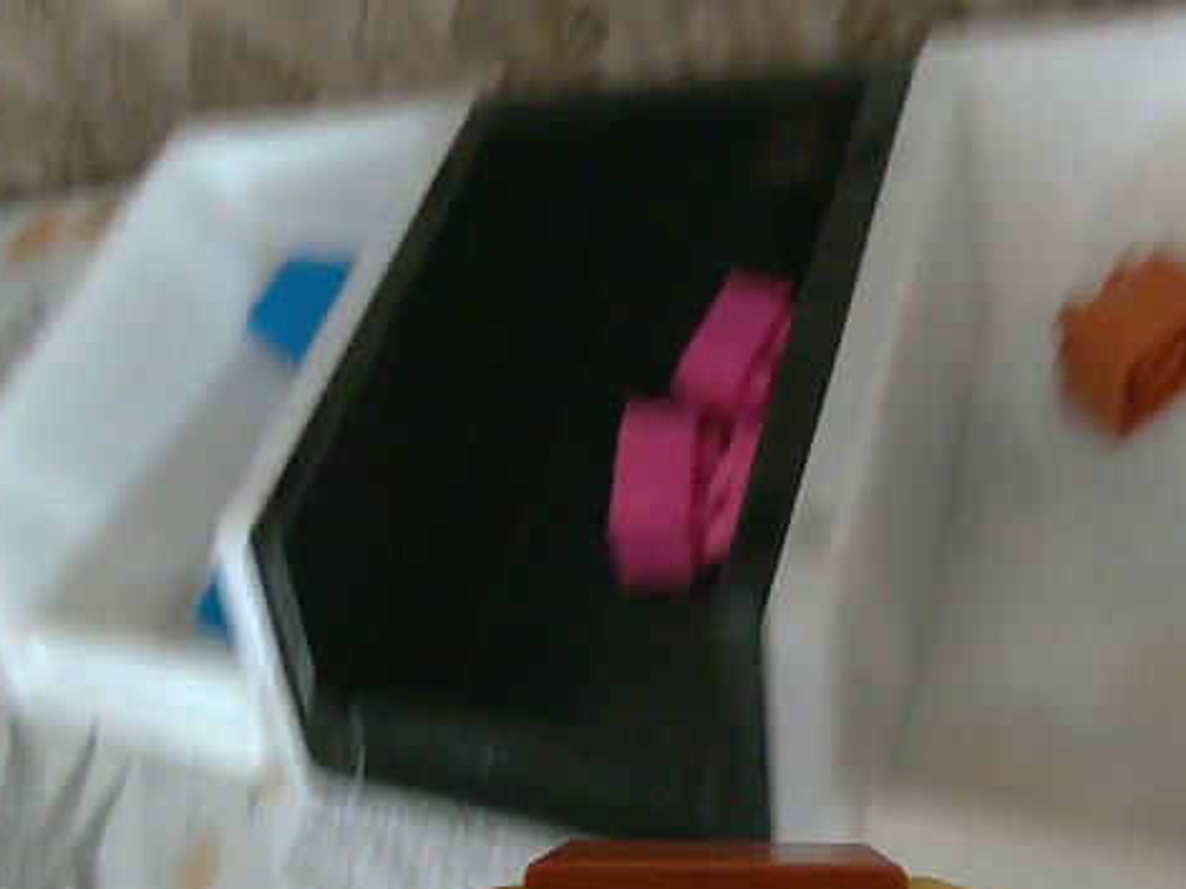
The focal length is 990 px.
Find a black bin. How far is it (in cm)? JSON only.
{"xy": [469, 653], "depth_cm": 27.0}
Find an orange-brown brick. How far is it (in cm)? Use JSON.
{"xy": [1134, 343], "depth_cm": 21.6}
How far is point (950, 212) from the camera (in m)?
0.21
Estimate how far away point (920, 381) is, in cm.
20.0
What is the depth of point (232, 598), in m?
0.22
